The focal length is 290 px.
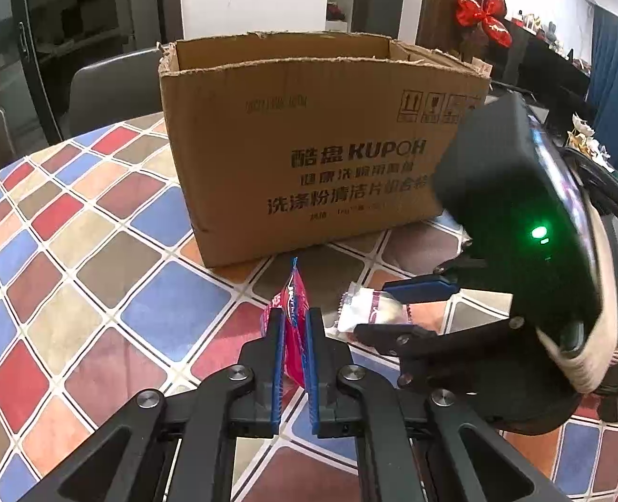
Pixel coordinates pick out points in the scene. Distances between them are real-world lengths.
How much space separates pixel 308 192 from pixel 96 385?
0.205m

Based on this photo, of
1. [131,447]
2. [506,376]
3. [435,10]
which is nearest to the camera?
[131,447]

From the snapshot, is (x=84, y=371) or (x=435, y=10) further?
(x=435, y=10)

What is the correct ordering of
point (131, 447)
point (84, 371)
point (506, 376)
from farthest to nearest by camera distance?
point (84, 371) > point (506, 376) > point (131, 447)

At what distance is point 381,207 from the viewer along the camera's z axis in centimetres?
22.9

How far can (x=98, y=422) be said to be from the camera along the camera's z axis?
0.134m

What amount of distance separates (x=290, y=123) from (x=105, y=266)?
202 mm

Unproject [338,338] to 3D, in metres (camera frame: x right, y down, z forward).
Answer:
(0.021, 0.060, 0.195)

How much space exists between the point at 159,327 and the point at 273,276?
96mm

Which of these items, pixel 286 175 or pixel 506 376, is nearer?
pixel 506 376

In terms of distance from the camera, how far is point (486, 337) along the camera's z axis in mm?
104

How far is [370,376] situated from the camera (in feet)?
0.258

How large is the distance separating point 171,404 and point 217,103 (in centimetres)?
13.0

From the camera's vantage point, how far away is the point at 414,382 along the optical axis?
119 mm

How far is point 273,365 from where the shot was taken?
3.33 inches

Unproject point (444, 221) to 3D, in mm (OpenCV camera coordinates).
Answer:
(140, -29, 280)

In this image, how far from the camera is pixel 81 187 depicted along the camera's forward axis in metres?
0.284

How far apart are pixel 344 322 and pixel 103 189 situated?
0.310m

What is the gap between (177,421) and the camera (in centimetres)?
6.1

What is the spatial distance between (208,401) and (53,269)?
0.266 metres

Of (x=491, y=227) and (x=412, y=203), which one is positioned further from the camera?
(x=412, y=203)

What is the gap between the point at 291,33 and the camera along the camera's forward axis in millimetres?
222

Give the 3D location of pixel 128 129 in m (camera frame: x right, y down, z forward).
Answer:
(-0.288, -0.194, 0.376)
